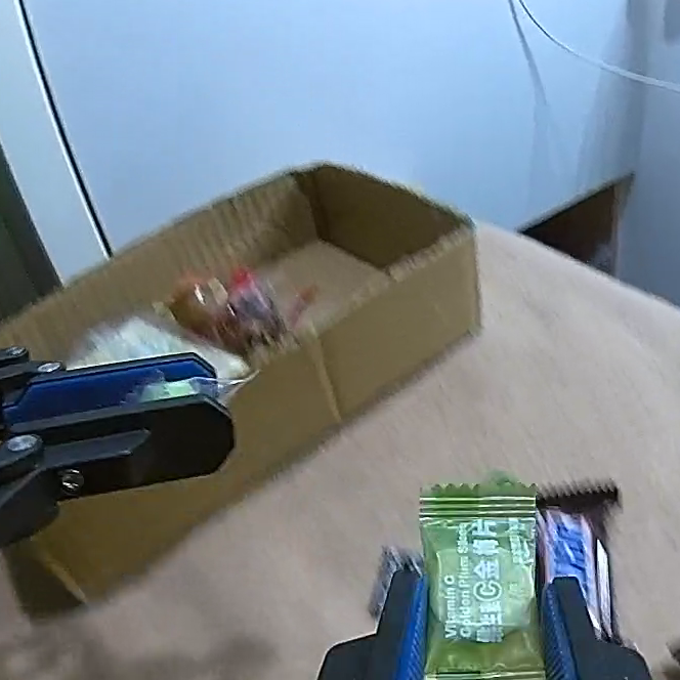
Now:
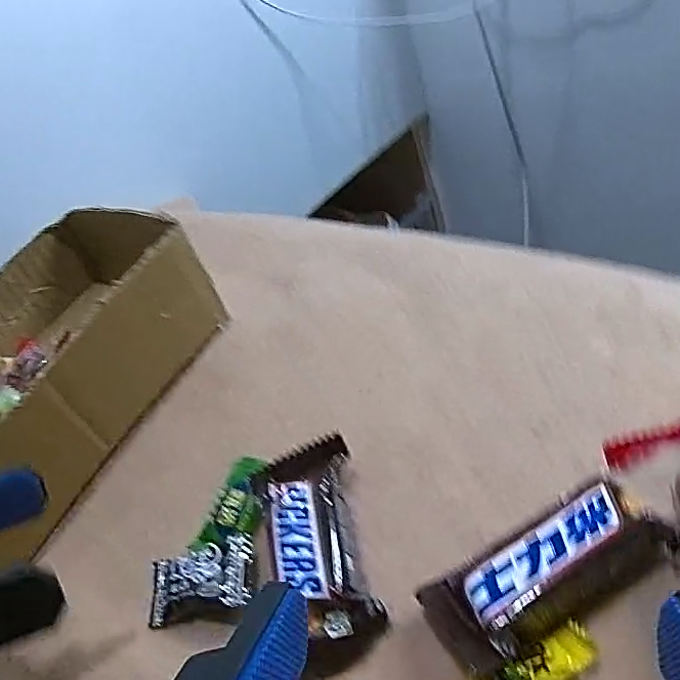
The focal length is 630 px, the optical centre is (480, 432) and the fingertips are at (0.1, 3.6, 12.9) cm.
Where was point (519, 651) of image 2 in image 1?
out of view
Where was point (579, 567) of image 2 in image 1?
out of view
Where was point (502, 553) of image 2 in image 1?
out of view
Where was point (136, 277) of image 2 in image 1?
[429, 264]
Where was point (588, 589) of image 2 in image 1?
out of view
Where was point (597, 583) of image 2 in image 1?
out of view
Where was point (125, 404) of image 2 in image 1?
[367, 379]
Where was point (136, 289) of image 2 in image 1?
[425, 276]
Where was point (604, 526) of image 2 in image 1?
out of view
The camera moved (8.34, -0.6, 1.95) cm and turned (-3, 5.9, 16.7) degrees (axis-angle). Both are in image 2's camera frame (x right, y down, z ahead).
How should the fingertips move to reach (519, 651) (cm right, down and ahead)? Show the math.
In image 1: out of view, so can't triangulate
Depth by eye ≈ 17.9 cm
Right of the camera ≈ 1.2 cm
Down from the camera ≈ 6.5 cm
From the fingertips = (right, down, depth) - fingertips = (1.2, 6.5, 17.9) - (0.1, 3.6, 12.9) = (1.1, 2.9, 5.0) cm
Between the fingers? no
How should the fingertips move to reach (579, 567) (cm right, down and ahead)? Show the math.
In image 1: out of view, so can't triangulate
Depth by eye ≈ 18.0 cm
Right of the camera ≈ 2.9 cm
Down from the camera ≈ 4.0 cm
From the fingertips = (right, down, depth) - fingertips = (2.9, 4.0, 18.0) - (0.1, 3.6, 12.9) = (2.8, 0.4, 5.1) cm
Between the fingers? no
